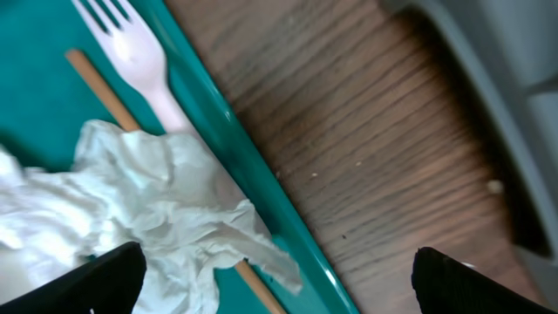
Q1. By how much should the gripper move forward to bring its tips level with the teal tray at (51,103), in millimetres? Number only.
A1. 71

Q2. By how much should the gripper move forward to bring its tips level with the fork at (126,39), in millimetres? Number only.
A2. 74

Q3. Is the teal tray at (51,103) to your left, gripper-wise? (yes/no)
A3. yes

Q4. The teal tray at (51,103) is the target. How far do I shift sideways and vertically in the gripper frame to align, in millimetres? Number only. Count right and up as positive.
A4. (-117, 34)

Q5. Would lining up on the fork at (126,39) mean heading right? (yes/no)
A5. no

